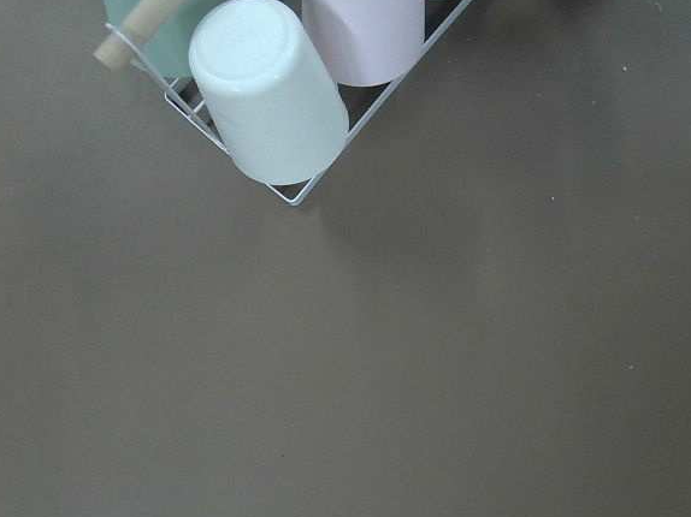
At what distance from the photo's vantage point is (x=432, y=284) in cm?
40.3

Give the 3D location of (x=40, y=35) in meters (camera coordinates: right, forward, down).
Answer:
(-0.246, 0.453, -0.180)

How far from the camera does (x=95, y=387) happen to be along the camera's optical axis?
0.42m

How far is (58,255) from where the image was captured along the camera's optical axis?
43.1 centimetres

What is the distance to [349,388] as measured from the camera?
1.313 feet

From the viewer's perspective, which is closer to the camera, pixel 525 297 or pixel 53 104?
pixel 525 297

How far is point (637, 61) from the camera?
1.335 ft

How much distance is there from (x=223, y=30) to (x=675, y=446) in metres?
0.38

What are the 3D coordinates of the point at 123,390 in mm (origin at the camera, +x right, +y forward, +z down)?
(-164, 415, 97)

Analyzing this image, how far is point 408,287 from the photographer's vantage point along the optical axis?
404mm

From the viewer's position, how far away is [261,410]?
40.4cm

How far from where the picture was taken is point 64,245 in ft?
1.42

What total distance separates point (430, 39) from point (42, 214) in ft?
1.06

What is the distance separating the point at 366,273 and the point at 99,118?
24.3cm

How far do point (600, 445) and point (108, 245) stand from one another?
0.38m

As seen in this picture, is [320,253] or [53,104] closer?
[320,253]

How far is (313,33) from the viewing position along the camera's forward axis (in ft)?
1.03

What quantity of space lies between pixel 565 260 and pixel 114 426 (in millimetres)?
348

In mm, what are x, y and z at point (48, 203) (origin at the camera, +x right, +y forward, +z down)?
(-230, 436, -42)

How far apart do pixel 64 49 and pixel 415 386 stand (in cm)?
38.1

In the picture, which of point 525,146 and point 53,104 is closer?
point 525,146
